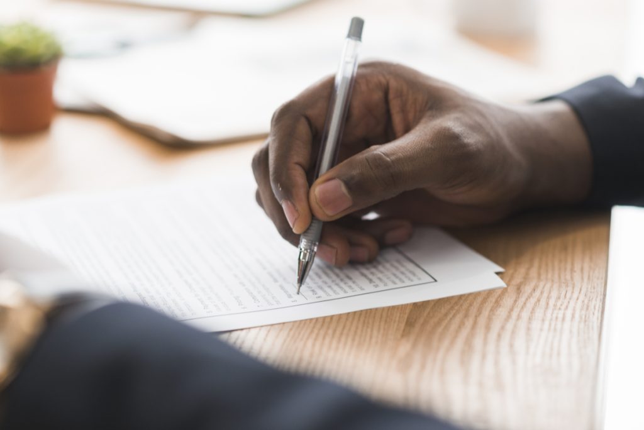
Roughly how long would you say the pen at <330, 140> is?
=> 140 mm.
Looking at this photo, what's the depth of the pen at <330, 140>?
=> 523 mm.
